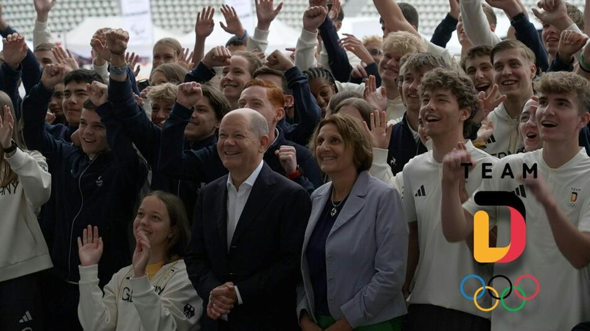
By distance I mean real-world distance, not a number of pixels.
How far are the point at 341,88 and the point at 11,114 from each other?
2.06 meters

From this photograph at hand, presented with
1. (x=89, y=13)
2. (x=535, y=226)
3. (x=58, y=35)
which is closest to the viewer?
(x=535, y=226)

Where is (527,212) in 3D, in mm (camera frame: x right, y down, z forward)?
(858, 175, 3111)

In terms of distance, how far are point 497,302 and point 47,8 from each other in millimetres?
4699

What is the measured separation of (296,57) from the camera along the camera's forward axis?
217 inches

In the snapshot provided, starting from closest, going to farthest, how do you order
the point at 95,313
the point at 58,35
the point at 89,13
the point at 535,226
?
the point at 535,226
the point at 95,313
the point at 58,35
the point at 89,13

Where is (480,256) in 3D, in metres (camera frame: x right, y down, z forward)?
(0.71, 0.35, 3.23)

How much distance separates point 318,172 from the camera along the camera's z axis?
424 cm

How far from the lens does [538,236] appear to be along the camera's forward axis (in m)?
3.06

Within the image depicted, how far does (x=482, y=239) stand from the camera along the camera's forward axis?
324 cm

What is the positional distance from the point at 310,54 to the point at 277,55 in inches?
29.3

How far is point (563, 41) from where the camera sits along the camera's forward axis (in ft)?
13.9

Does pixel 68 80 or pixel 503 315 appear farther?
pixel 68 80

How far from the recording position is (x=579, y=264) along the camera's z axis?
2.94 m

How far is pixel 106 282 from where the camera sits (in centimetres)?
450

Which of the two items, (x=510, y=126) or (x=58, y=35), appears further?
(x=58, y=35)

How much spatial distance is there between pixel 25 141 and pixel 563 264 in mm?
3156

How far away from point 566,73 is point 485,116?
80cm

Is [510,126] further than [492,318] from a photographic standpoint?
Yes

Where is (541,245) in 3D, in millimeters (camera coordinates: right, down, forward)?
(891, 290, 3043)

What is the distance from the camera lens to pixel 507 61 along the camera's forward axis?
4277mm

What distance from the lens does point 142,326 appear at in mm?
3922

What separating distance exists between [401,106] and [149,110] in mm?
1525
